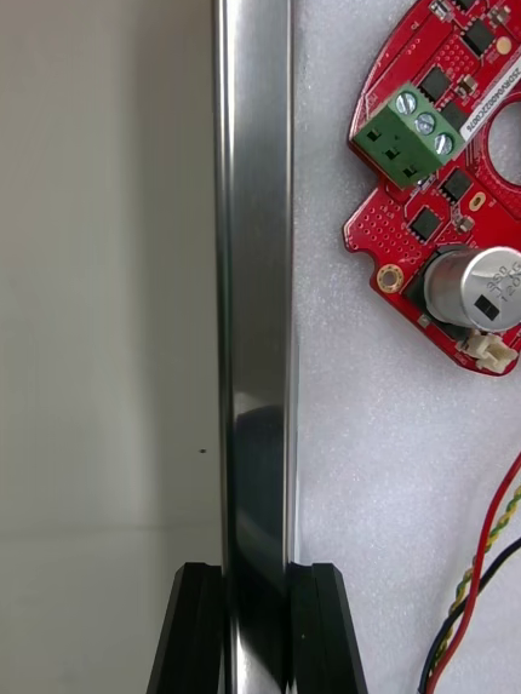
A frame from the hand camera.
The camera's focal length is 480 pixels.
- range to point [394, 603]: 6 inches
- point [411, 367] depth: 6 inches
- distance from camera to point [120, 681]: 6 inches
